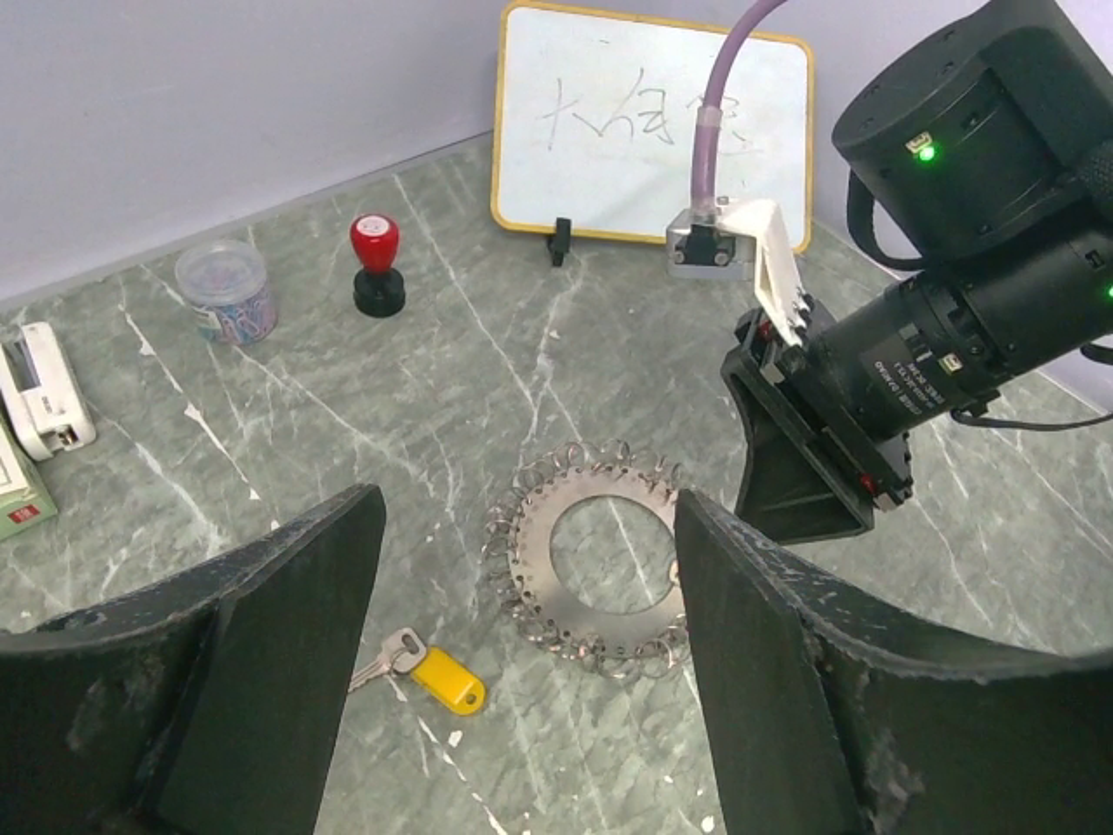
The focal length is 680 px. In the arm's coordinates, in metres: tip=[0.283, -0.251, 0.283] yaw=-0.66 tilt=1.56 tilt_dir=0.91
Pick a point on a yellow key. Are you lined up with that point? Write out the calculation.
Yellow key: pixel (454, 686)
Where the gripper would land if it went straight down: (486, 780)
Error right in the picture ≈ -0.021 m
Error up in the picture ≈ 0.045 m
Picture right, in the arm's axes = (cos(yaw), sin(yaw)) = (cos(-0.66), sin(-0.66)) = (0.790, -0.613)
Picture up, in the arm's axes = (-sin(yaw), cos(yaw)) = (0.613, 0.790)
Move = error right · picture right + error up · picture up = -0.021 · (0.790, -0.613) + 0.045 · (0.613, 0.790) = (0.011, 0.048) m
New position = tip + move = (0.283, -0.251) + (0.011, 0.048) = (0.294, -0.203) m
Length of the move = √(0.011² + 0.048²) = 0.049 m
Lined up (within 0.02 m)? 0.049 ≥ 0.02, so no
